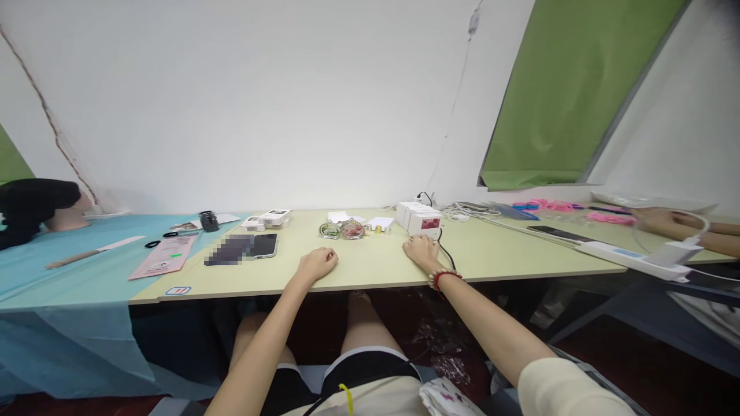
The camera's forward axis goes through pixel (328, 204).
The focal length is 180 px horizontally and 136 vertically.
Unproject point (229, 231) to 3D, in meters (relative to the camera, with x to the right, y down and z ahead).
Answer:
(-0.344, 0.124, 0.626)

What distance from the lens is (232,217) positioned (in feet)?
2.544

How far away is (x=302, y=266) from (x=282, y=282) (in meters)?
0.061

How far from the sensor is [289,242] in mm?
547

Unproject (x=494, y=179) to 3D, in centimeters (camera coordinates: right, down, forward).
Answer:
(87.1, -17.5, 94.9)

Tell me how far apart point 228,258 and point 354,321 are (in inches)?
16.84

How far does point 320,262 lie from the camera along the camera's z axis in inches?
15.12

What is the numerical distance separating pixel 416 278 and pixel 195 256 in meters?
0.528

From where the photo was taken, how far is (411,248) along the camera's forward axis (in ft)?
1.545

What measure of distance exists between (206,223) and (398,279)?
25.06 inches

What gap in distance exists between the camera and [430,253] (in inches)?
17.21

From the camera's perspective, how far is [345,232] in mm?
562

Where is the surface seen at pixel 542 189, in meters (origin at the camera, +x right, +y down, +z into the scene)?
(1.141, -0.105, 0.966)

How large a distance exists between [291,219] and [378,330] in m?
0.535

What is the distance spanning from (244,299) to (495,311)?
623 millimetres

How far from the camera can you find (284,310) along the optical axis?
295 mm

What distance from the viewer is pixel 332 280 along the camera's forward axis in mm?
376

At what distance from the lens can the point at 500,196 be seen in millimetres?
916
